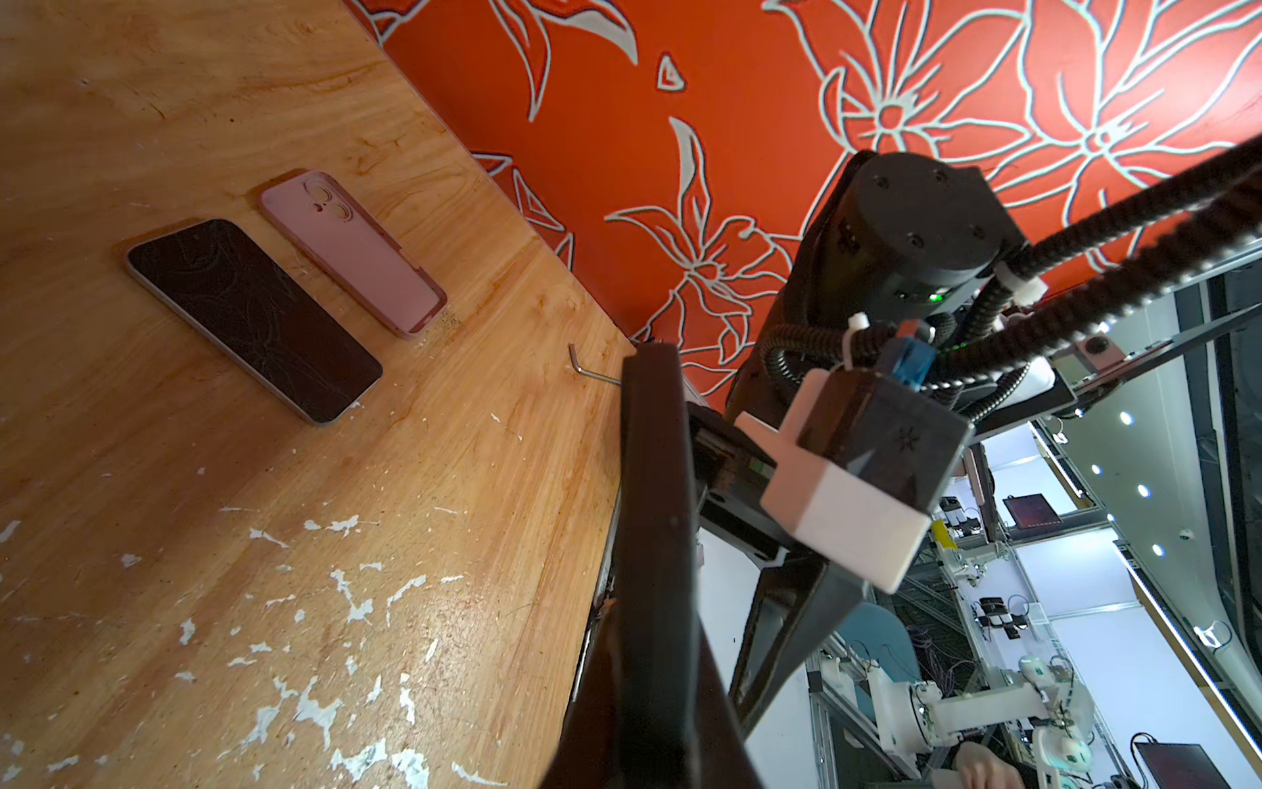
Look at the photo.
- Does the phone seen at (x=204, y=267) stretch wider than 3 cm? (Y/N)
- Y
